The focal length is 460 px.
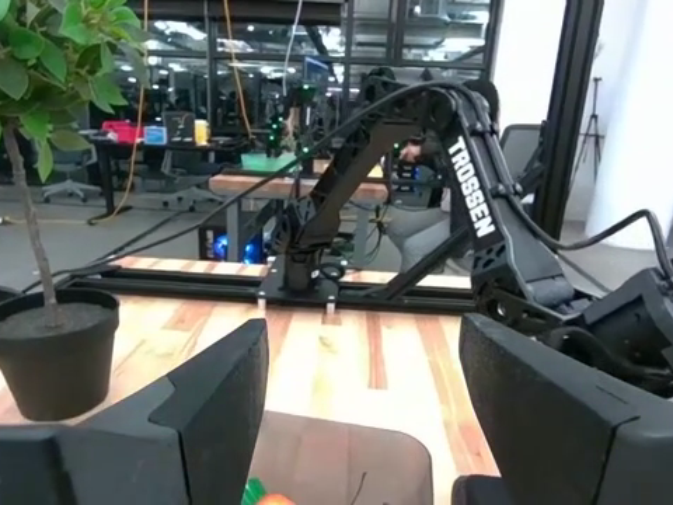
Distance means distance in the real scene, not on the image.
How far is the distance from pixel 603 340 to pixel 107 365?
1.492 feet

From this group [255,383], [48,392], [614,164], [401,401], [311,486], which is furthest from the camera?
[614,164]

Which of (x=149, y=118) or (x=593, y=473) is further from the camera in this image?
(x=149, y=118)

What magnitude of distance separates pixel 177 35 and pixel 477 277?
521.7 centimetres

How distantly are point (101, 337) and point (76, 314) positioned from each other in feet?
0.162

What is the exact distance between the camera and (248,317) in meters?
0.699

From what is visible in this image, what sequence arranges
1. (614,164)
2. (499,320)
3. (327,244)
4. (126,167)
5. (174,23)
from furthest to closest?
(126,167) > (174,23) > (614,164) > (327,244) > (499,320)

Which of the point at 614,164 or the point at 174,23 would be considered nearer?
the point at 614,164

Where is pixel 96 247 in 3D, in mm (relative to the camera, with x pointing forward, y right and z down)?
(3776, -2050, -42)

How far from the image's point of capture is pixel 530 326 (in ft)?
1.218

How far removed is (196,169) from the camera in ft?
16.649

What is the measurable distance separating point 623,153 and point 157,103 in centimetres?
462.5

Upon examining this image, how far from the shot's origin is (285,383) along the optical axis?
529 millimetres

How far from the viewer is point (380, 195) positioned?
215.6 centimetres

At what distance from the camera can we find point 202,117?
15.886 ft

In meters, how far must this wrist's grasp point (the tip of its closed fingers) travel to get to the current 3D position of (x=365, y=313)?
0.635

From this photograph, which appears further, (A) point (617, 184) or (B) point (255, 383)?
(A) point (617, 184)

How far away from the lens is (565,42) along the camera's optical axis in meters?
0.641

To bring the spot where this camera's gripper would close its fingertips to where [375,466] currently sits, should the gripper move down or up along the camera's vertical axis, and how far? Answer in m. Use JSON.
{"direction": "down", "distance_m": 0.144}

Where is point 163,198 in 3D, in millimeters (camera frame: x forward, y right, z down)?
(5118, -1985, -616)

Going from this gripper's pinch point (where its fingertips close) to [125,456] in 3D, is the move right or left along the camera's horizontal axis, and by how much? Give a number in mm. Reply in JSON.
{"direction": "left", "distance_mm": 27}

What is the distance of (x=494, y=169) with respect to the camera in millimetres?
424

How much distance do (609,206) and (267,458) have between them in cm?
465.9

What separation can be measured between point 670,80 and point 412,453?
479.5cm

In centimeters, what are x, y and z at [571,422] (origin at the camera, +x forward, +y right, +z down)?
(6.7, 3.4, 2.5)

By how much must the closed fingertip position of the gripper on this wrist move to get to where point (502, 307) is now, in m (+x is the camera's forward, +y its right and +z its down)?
(0.279, 0.134, 0.027)

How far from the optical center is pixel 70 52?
33.4 cm
